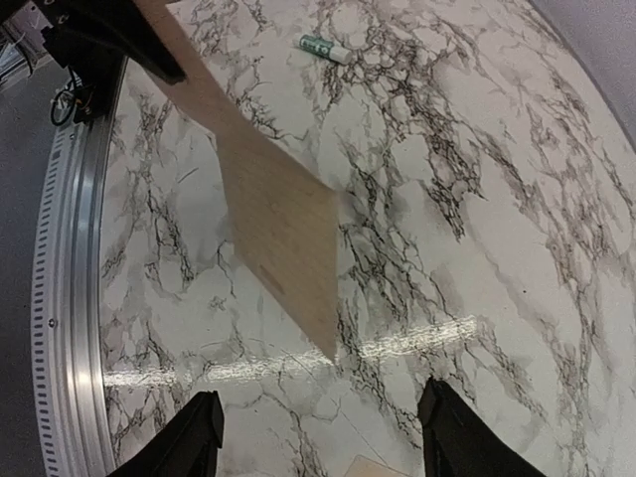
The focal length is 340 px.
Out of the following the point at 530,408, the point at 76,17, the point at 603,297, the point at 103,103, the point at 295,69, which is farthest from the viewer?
the point at 103,103

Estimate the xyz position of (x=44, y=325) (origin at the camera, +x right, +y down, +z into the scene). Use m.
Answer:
(-0.328, 0.110, 0.326)

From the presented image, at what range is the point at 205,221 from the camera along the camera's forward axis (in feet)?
1.123

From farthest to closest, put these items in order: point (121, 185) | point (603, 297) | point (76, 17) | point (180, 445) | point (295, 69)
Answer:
1. point (295, 69)
2. point (121, 185)
3. point (603, 297)
4. point (76, 17)
5. point (180, 445)

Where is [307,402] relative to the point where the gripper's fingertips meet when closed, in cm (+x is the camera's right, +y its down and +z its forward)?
(-0.3, 9.3, 18.1)

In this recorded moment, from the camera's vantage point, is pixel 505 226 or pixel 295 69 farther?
pixel 295 69

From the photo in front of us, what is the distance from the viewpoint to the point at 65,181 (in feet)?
1.291

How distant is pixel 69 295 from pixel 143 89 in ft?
0.988

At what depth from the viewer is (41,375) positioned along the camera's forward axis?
30.5cm

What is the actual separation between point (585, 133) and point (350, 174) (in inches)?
12.70

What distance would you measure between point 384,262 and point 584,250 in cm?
22.7

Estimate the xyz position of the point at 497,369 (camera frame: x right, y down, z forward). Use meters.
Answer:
(0.169, 0.120, 0.263)

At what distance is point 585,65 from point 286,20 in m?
0.474

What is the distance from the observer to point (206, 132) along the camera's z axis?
0.382m

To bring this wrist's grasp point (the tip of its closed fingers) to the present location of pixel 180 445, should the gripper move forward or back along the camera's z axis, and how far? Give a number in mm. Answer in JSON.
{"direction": "back", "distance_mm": 28}

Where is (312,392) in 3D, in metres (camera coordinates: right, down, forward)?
(0.002, 0.135, 0.277)

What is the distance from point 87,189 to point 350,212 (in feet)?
1.097

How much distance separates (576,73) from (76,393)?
78.4 cm

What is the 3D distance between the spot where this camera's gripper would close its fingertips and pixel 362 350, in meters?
0.202

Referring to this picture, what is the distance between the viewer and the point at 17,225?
384mm

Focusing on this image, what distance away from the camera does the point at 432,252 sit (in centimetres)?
30.6

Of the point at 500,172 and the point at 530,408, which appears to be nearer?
the point at 530,408

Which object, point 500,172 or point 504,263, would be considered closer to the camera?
point 504,263

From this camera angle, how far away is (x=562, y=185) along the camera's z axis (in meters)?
0.311

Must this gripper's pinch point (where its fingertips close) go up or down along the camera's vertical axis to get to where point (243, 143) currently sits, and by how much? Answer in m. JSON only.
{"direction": "up", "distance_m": 0.101}

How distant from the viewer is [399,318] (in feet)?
0.951

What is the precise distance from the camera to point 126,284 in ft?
1.082
